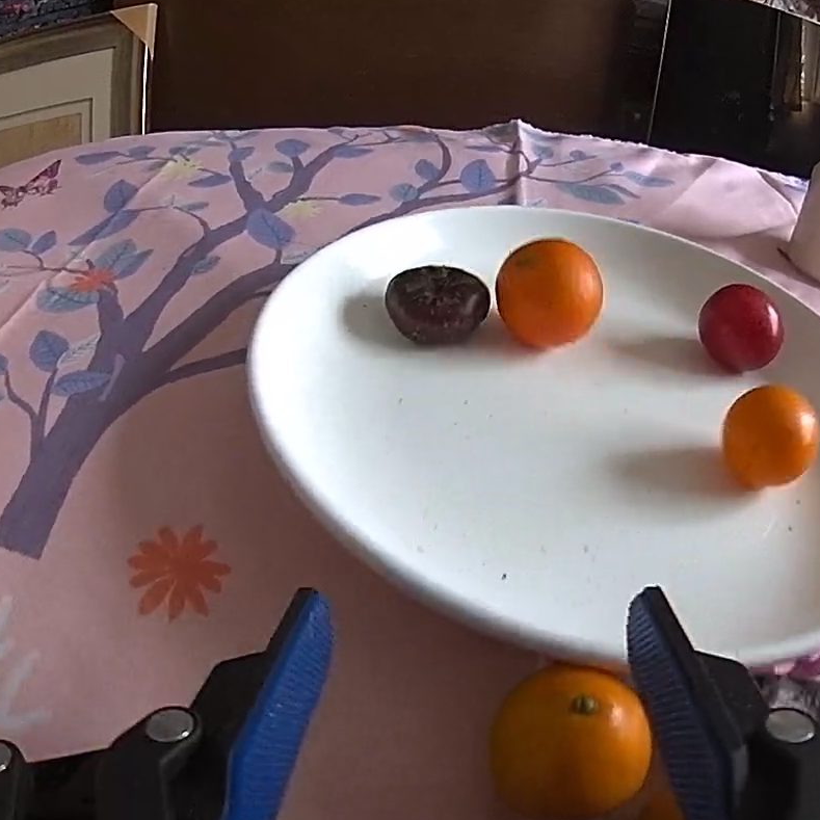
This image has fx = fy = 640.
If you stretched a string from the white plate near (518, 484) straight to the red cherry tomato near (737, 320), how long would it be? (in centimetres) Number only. 12.8
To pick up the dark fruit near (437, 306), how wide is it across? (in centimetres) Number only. 4.2
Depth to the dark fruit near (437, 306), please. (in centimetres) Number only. 24.7
